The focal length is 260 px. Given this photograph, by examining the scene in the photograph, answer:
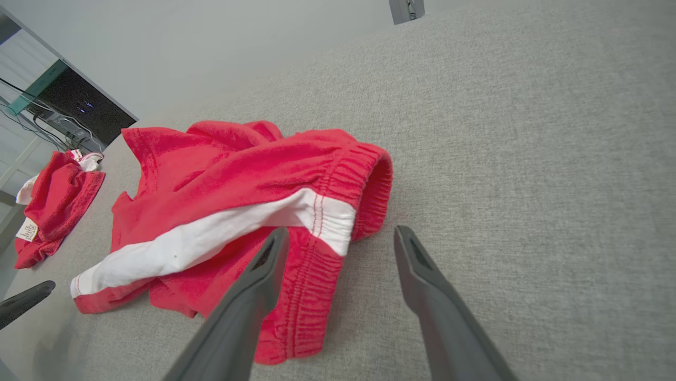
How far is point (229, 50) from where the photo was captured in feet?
2.192

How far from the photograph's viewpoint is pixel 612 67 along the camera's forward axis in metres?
0.153

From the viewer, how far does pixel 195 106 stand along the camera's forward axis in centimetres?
41.0

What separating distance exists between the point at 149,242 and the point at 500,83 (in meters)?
0.254

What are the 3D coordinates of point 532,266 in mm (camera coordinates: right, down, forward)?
(86, 34, 112)

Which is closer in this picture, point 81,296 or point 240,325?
point 240,325

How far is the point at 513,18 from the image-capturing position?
22.3 centimetres

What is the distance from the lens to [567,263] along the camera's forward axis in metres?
0.107

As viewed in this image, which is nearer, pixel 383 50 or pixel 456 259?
pixel 456 259

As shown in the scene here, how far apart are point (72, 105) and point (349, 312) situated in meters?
1.569

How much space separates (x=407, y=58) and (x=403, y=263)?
21.9 cm

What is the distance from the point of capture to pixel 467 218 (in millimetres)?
134

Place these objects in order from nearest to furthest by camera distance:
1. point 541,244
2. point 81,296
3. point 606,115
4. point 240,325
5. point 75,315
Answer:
point 240,325, point 541,244, point 606,115, point 81,296, point 75,315

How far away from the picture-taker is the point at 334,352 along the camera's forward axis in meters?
0.126

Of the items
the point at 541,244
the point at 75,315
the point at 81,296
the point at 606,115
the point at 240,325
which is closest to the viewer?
the point at 240,325

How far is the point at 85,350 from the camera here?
0.200 metres

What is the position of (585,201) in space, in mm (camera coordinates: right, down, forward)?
(116, 6, 117)

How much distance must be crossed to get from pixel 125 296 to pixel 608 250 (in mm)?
296

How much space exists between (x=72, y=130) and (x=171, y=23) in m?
0.944

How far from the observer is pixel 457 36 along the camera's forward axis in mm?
236

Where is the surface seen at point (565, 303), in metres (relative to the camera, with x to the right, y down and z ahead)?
(0.092, 0.046, 0.101)

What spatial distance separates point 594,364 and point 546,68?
17.7 centimetres

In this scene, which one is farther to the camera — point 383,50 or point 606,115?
point 383,50
